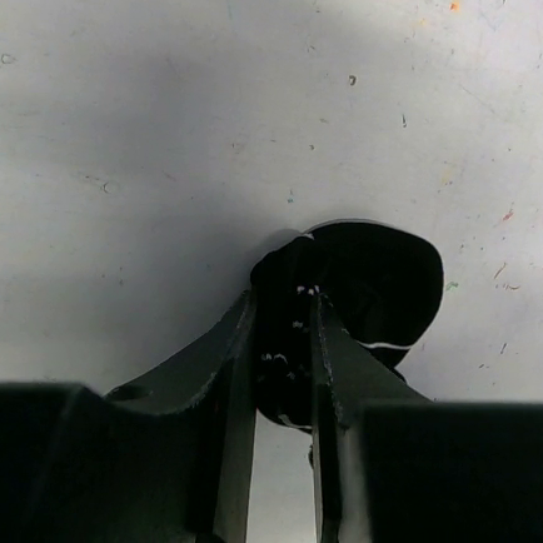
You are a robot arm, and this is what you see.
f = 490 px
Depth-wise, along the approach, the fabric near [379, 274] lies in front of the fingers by 0.021 meters.
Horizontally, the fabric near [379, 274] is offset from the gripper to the right.
